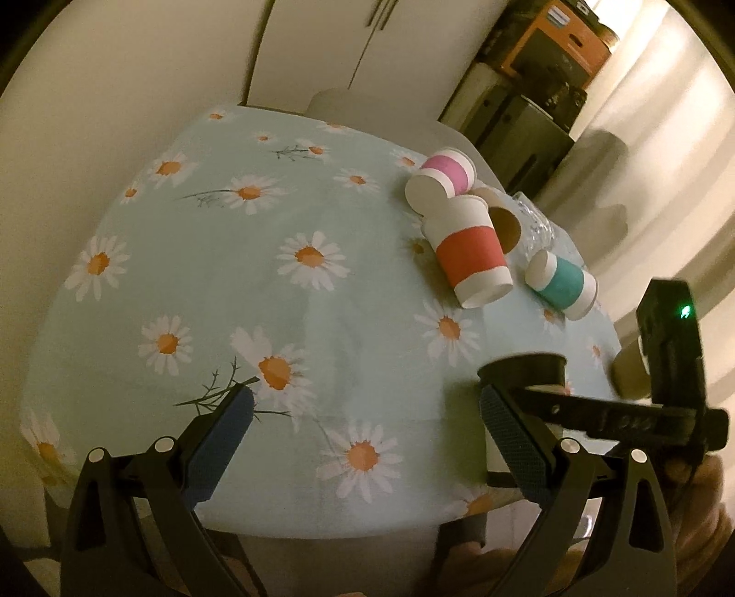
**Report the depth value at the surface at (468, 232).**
around 23.4 cm

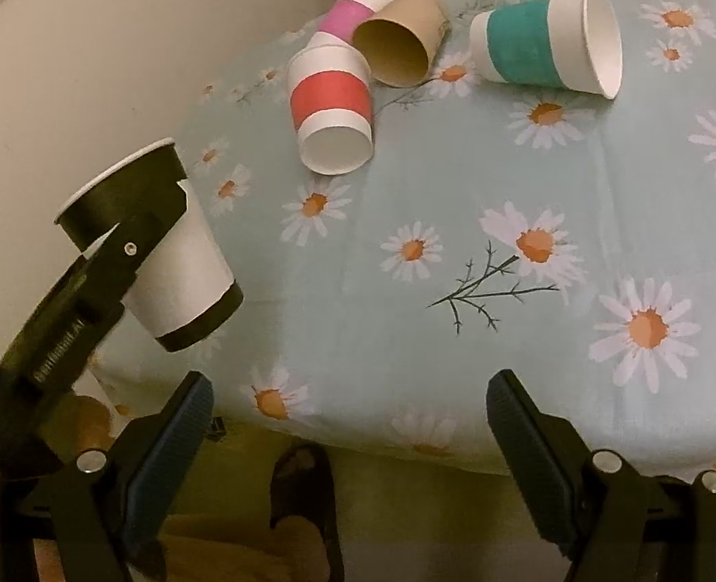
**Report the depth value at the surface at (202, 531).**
around 43.5 cm

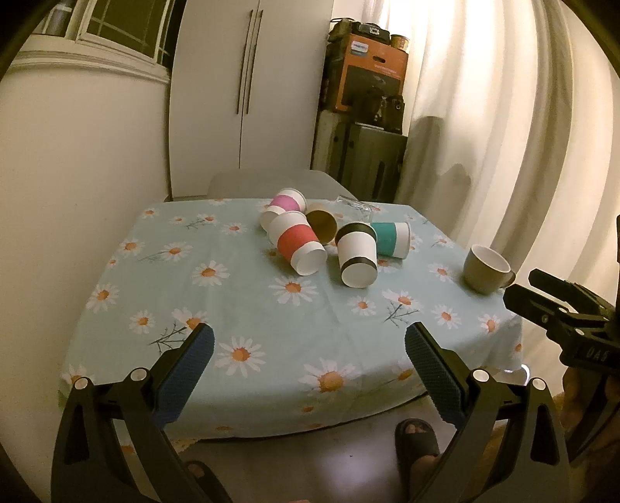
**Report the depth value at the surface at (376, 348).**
around 27.3 cm

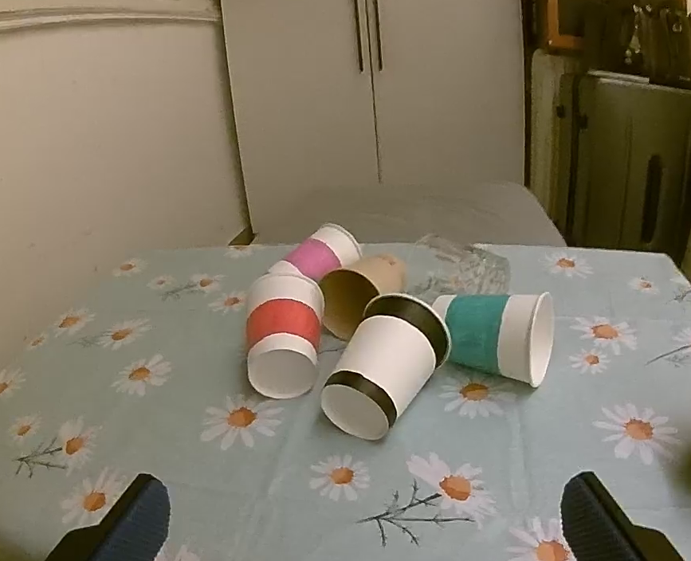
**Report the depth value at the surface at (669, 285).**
around 48.8 cm

